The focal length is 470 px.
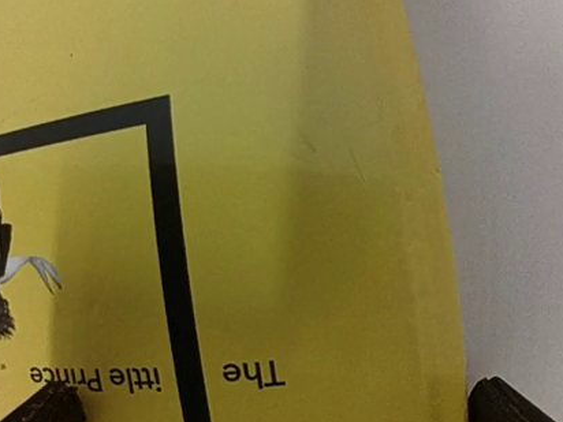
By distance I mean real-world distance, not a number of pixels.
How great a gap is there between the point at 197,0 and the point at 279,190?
0.154 feet

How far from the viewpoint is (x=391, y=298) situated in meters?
0.086

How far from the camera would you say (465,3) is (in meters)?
0.113

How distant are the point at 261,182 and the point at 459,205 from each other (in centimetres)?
5.1

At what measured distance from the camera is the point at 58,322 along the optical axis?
0.094 meters

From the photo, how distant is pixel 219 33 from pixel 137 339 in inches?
2.62

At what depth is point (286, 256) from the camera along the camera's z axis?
0.089 m

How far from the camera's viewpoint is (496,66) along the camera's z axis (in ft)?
0.365

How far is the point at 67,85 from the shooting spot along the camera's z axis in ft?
0.325

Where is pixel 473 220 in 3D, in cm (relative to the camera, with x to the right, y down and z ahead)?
(4.7, 0.3, 10.9)

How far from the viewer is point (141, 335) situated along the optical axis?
9.2 cm

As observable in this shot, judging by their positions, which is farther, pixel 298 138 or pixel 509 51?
pixel 509 51

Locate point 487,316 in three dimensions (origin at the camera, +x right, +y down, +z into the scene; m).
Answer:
(0.050, 0.026, 0.107)

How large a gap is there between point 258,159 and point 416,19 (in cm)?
6.1

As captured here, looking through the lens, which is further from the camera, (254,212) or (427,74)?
(427,74)

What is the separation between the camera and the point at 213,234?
0.091 metres

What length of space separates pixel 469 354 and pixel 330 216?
0.054 meters

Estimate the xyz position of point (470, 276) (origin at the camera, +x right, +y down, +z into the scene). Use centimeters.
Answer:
(4.6, 1.6, 10.8)

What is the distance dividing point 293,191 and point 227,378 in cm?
3.9

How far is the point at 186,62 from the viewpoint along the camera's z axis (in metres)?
0.095
